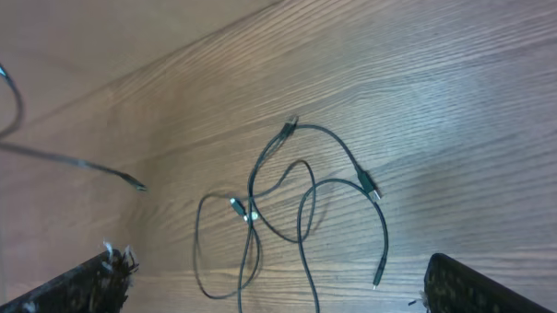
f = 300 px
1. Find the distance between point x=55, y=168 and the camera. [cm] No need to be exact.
67
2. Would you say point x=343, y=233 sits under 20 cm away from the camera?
No
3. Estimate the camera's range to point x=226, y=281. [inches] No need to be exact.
19
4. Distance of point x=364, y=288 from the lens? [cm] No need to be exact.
38
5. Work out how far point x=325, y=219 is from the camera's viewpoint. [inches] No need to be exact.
16
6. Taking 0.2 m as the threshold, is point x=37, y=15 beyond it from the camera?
Yes
